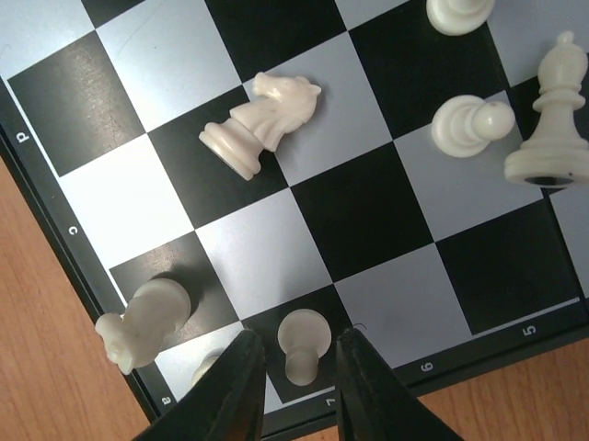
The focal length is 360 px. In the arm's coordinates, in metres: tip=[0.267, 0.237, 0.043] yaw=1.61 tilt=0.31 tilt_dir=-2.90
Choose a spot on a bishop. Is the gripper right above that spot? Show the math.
Bishop: pixel (551, 118)
Spot straight below the gripper: (300, 333)
Offset right in the image ≈ 0.061 m
Offset up in the image ≈ 0.059 m
Image right, in the arm's axes = (cos(yaw), sin(yaw)) = (cos(1.61), sin(1.61)) = (-0.039, 0.999)
Image up, in the arm's axes = (-sin(yaw), cos(yaw)) = (-0.999, -0.039)
Move = offset right × image right + offset up × image up = 0.061 × (-0.039, 0.999) + 0.059 × (-0.999, -0.039) = (-0.061, 0.059) m
Goal = tip + move = (0.267, 0.237) + (-0.061, 0.059) = (0.206, 0.296) m
Length of the move = √((-0.061)² + 0.059²) = 0.085 m
Lined up (within 0.02 m)? 0.085 ≥ 0.02, so no
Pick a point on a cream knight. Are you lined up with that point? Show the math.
Cream knight: pixel (262, 118)
Spot straight below the gripper: (300, 333)
Offset right in the image ≈ -0.010 m
Offset up in the image ≈ 0.058 m
Image right, in the arm's axes = (cos(yaw), sin(yaw)) = (cos(1.61), sin(1.61)) = (-0.039, 0.999)
Image up, in the arm's axes = (-sin(yaw), cos(yaw)) = (-0.999, -0.039)
Move = offset right × image right + offset up × image up = -0.010 × (-0.039, 0.999) + 0.058 × (-0.999, -0.039) = (-0.058, -0.012) m
Goal = tip + move = (0.267, 0.237) + (-0.058, -0.012) = (0.209, 0.225) m
Length of the move = √((-0.058)² + (-0.012)²) = 0.059 m
Lined up (within 0.02 m)? 0.059 ≥ 0.02, so no
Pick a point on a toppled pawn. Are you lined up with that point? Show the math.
Toppled pawn: pixel (468, 124)
Spot straight below the gripper: (300, 333)
Offset right in the image ≈ 0.041 m
Offset up in the image ≈ 0.057 m
Image right, in the arm's axes = (cos(yaw), sin(yaw)) = (cos(1.61), sin(1.61)) = (-0.039, 0.999)
Image up, in the arm's axes = (-sin(yaw), cos(yaw)) = (-0.999, -0.039)
Move = offset right × image right + offset up × image up = 0.041 × (-0.039, 0.999) + 0.057 × (-0.999, -0.039) = (-0.059, 0.039) m
Goal = tip + move = (0.267, 0.237) + (-0.059, 0.039) = (0.208, 0.276) m
Length of the move = √((-0.059)² + 0.039²) = 0.071 m
Lined up (within 0.02 m)? 0.071 ≥ 0.02, so no
